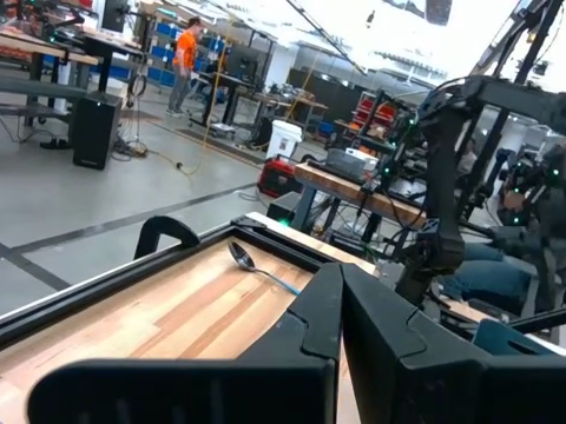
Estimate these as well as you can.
The spot at (93, 213) is at a depth of two hundred sixty-one centimetres.
Comparing the spot at (514, 269) with the spot at (561, 238), the nearer to the camera is the spot at (561, 238).
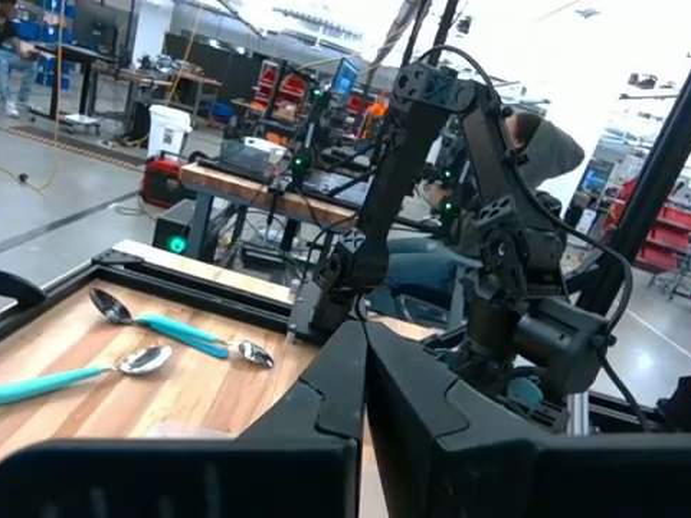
The spot at (176, 51) is at a depth of four hundred eighty-seven centimetres.
Comparing the spot at (461, 337) with the spot at (170, 230), the nearer to the camera is the spot at (461, 337).
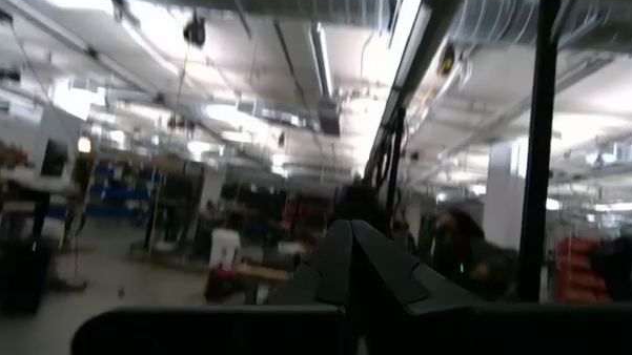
The spot at (271, 216) is at a depth of five hundred nine centimetres.
Comparing the spot at (15, 193) with the spot at (545, 211), the nearer to the camera is the spot at (545, 211).
